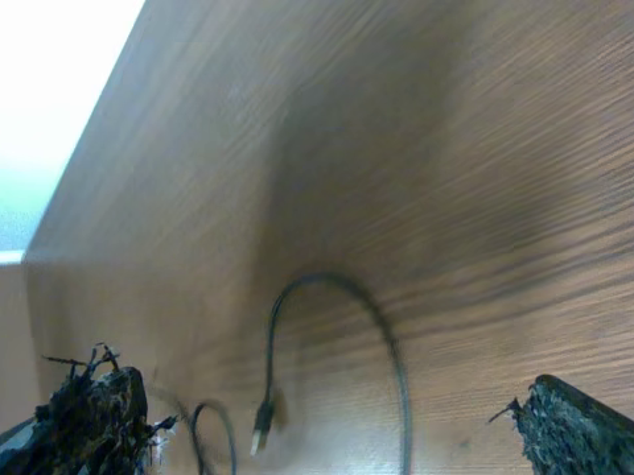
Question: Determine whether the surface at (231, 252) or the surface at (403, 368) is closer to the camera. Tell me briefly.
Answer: Closer: the surface at (403, 368)

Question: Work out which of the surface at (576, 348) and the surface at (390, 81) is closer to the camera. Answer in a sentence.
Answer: The surface at (576, 348) is closer to the camera.

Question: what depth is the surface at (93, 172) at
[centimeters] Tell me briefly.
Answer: Somewhere near 62.4 cm.

